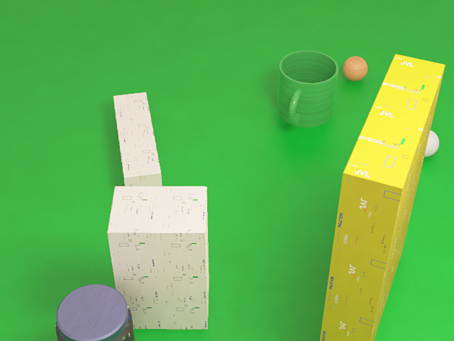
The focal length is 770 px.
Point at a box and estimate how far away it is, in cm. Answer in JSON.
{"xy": [161, 254], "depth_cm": 80.3}
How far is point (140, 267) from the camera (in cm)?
81.6
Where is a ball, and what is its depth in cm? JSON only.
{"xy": [355, 68], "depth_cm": 122.4}
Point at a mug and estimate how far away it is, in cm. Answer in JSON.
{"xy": [306, 96], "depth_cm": 112.6}
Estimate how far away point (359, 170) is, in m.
0.67
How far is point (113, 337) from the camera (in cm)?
77.5
